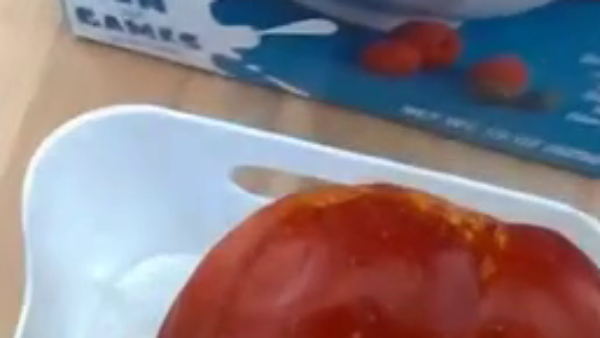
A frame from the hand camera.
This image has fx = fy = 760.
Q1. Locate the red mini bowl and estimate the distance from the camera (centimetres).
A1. I don't see the red mini bowl anywhere in the frame.

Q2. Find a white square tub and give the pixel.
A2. (x=106, y=210)

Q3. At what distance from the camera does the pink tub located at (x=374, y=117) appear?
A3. I can't find the pink tub in this picture.

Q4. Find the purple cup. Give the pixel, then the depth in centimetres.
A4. There isn't a purple cup in this view.

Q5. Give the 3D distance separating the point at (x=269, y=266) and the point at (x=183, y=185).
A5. Roughly 10.9 cm.

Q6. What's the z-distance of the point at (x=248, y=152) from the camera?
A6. Roughly 17.3 cm.

